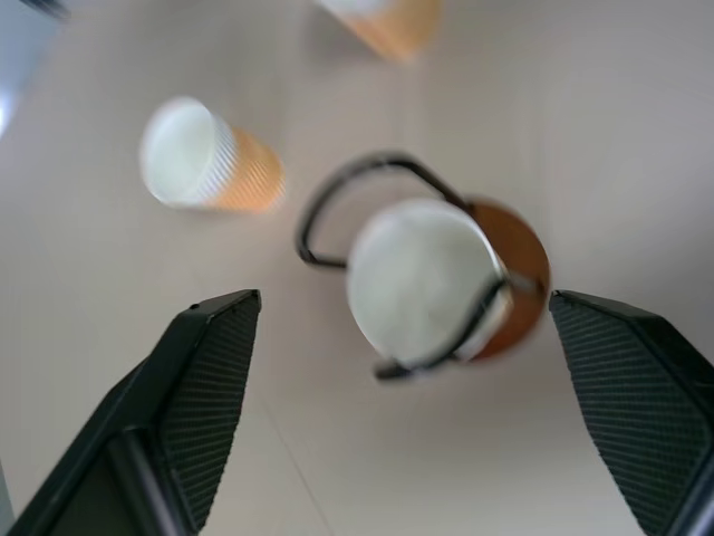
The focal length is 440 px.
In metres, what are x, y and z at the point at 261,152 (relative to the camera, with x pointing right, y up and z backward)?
(-0.070, 0.086, -0.322)

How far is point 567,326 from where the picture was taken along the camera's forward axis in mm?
99

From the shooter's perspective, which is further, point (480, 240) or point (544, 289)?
point (544, 289)

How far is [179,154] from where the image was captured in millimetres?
300

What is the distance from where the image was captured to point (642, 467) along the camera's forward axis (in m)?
0.072

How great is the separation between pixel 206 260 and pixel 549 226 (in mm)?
268

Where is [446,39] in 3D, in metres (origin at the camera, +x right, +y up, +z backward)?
(0.059, 0.153, -0.290)

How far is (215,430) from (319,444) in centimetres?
26.6

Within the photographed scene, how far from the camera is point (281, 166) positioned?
343mm

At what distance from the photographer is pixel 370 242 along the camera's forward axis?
0.672 feet

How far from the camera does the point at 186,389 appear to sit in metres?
0.064

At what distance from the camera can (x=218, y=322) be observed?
7.6cm

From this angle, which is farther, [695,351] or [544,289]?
[544,289]

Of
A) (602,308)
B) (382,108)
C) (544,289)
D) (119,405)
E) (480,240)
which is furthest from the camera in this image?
(382,108)

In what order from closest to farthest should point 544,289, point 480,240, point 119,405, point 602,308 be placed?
point 119,405 → point 602,308 → point 480,240 → point 544,289

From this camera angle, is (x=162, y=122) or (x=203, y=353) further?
(x=162, y=122)

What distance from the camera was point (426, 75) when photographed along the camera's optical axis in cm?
29.5

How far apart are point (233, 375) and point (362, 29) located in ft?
0.845

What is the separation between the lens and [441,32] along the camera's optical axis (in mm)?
292

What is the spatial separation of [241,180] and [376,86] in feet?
0.379

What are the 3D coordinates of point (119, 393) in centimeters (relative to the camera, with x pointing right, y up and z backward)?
(-3.4, -1.8, -6.3)

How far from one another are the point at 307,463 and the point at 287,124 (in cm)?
25.9

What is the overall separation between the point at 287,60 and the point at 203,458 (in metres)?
0.341
